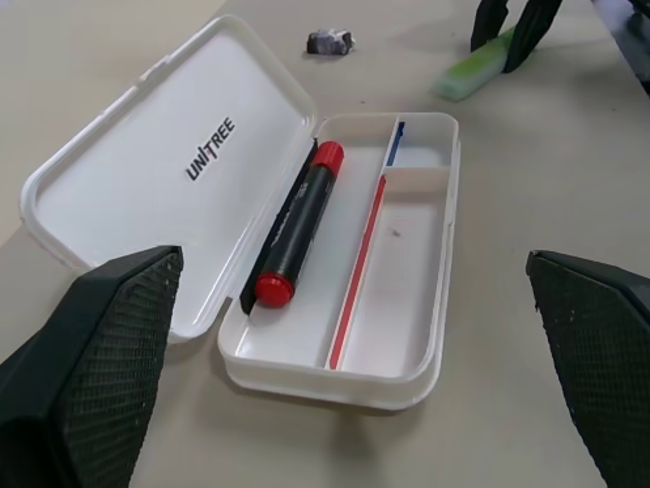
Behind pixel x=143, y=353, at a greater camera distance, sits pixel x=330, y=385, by 11 cm.
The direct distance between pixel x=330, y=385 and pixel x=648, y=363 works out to 14 cm.
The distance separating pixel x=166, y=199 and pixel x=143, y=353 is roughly 15 cm.
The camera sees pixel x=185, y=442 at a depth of 20 cm.
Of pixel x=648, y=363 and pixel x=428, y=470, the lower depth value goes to pixel x=648, y=363.
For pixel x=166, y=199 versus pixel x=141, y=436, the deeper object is pixel x=166, y=199.
